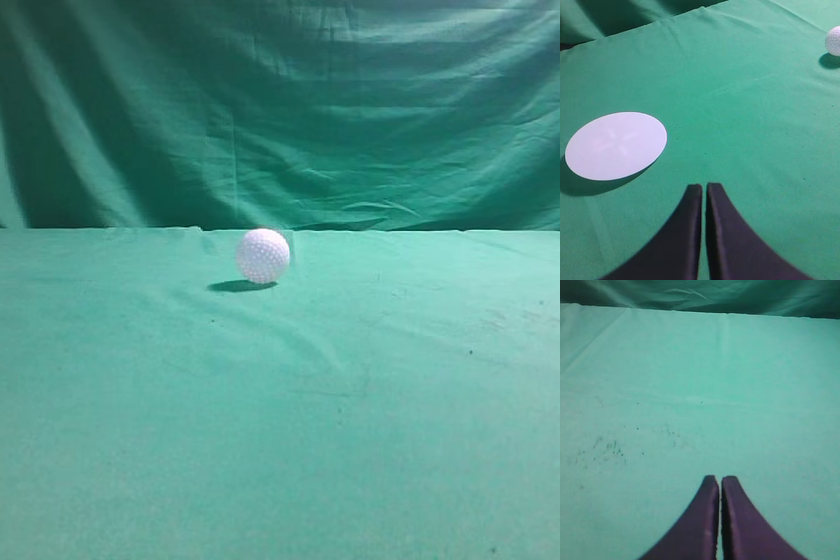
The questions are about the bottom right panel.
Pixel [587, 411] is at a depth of 0.40 meters.
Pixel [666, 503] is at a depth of 0.28 meters.
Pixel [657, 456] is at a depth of 0.33 meters.
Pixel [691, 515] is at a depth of 0.09 meters.
